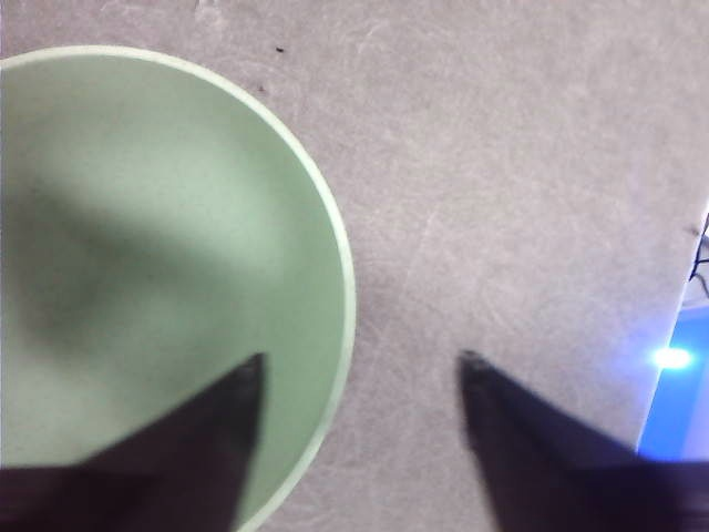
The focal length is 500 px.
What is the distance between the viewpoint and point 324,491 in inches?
9.95

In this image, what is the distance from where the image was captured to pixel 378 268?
0.271m

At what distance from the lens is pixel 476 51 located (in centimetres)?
29.3

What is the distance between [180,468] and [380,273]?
194 mm

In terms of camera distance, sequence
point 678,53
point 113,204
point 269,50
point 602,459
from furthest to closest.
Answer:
point 678,53
point 269,50
point 113,204
point 602,459

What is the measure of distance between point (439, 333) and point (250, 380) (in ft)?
0.551

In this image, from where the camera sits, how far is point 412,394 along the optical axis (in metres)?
0.263

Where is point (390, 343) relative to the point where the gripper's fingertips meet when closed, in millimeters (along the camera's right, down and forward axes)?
(15, 14, 133)

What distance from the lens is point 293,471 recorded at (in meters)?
0.150

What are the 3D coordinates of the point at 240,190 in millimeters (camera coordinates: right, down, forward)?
(-51, -32, 212)

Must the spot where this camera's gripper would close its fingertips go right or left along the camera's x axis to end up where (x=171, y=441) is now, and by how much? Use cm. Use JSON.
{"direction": "left", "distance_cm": 3.3}

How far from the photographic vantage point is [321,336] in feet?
0.598

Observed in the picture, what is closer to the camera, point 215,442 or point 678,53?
point 215,442

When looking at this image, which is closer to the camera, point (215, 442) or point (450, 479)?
point (215, 442)

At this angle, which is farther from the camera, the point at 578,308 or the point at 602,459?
the point at 578,308

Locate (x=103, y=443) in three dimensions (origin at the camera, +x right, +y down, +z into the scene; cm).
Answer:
(-12.1, 8.3, 23.7)

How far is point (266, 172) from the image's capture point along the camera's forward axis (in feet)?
0.595

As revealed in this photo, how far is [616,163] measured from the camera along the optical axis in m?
0.292

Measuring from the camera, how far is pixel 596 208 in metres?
0.287

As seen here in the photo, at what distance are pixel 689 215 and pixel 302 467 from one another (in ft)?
0.868

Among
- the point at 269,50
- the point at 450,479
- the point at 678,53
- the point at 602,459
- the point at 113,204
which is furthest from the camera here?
the point at 678,53

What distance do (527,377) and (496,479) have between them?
174mm

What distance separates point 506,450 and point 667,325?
22.7cm

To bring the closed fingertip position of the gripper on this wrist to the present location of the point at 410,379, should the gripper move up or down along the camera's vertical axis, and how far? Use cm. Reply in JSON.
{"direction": "down", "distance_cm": 3.2}

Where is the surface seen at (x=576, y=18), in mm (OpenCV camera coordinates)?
(128, -149, 302)

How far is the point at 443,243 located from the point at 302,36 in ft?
0.462

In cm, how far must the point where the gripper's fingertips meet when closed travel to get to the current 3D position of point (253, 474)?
6.8
